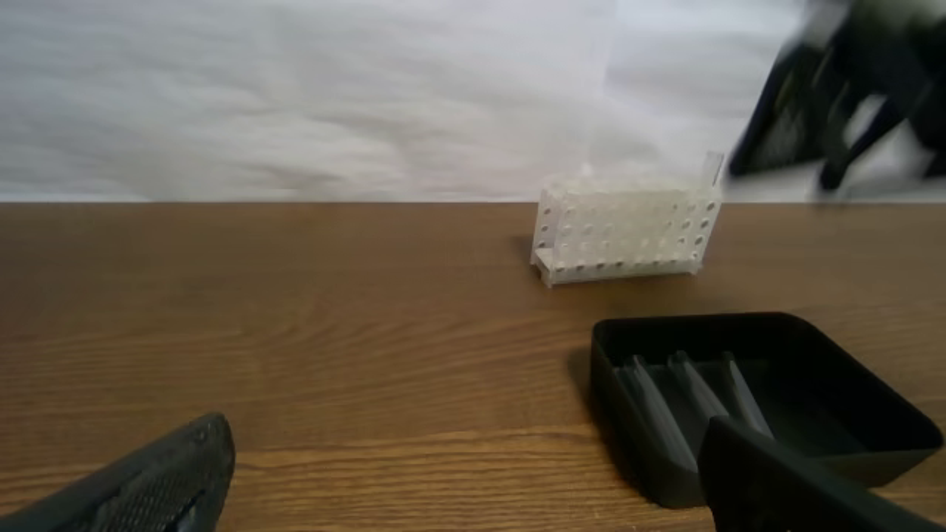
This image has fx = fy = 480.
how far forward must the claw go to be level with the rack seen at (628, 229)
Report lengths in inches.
14.7
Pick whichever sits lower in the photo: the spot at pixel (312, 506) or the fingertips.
the spot at pixel (312, 506)
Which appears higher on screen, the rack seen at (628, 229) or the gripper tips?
the rack seen at (628, 229)
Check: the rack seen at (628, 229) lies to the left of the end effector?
no
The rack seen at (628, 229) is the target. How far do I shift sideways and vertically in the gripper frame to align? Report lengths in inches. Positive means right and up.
(6.0, -4.0)
